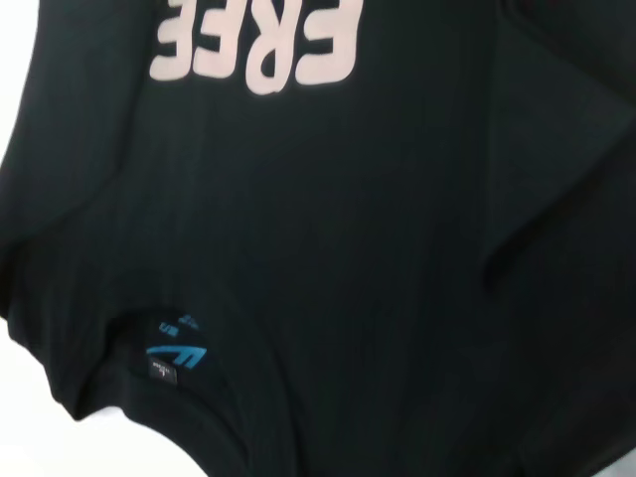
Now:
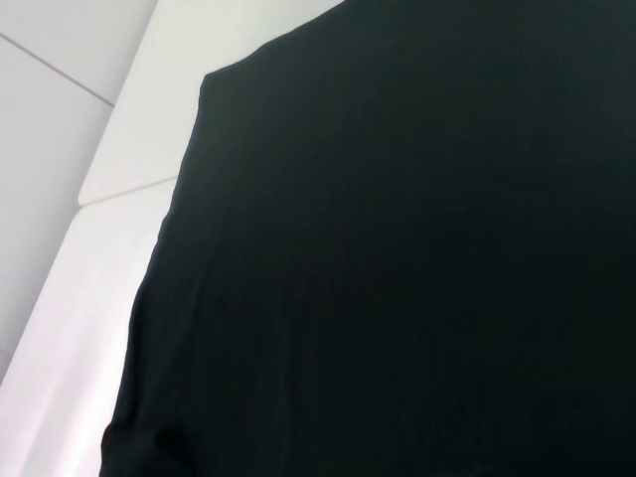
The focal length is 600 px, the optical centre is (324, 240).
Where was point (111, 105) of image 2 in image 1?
out of view
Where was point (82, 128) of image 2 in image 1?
out of view
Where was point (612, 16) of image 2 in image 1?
out of view
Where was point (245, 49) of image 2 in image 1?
out of view
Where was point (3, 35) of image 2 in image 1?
out of view
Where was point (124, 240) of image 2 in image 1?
out of view
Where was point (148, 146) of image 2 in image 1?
out of view
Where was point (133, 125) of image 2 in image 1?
out of view
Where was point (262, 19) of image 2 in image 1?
out of view
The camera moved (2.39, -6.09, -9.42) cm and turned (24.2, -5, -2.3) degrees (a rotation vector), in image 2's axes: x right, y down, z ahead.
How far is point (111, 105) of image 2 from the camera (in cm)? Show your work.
Match in image 1: out of view, so can't triangulate
Estimated depth: about 95.4 cm
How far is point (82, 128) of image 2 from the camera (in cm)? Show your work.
Match in image 1: out of view, so can't triangulate
Estimated depth: about 91.9 cm
